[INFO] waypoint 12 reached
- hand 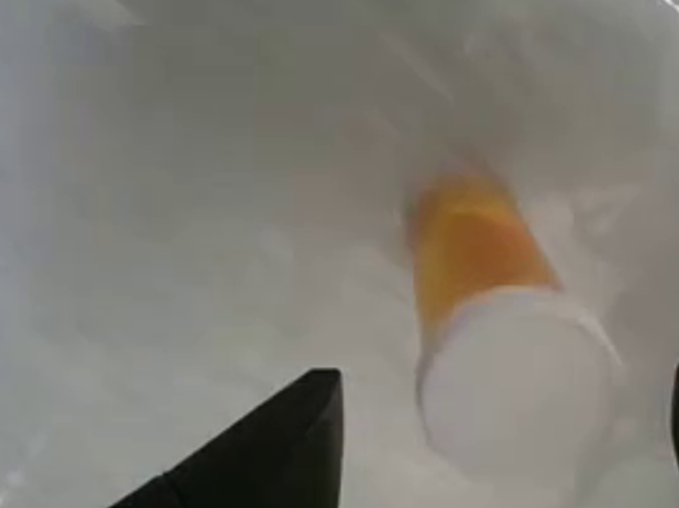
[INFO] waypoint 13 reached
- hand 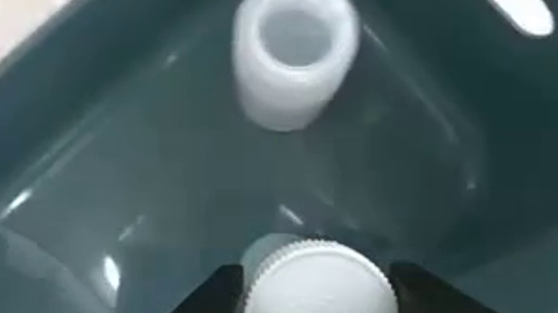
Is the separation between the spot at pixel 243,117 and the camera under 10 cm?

Nope

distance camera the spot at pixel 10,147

About 19.0 cm

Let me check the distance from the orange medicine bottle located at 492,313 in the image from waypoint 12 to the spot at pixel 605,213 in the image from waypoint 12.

About 7.8 cm

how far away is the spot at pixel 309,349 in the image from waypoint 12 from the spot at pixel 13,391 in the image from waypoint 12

About 6.3 cm

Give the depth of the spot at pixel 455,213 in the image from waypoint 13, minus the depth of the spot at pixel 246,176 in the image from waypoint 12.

4.8 cm

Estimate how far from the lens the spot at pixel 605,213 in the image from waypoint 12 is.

About 15.5 cm

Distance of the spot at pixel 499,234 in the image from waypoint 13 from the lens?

About 19.8 cm

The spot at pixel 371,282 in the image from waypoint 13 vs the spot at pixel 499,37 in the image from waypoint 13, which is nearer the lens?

The spot at pixel 371,282 in the image from waypoint 13

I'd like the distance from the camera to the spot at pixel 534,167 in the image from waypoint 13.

About 18.8 cm

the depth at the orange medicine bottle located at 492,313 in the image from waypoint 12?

About 8.8 cm

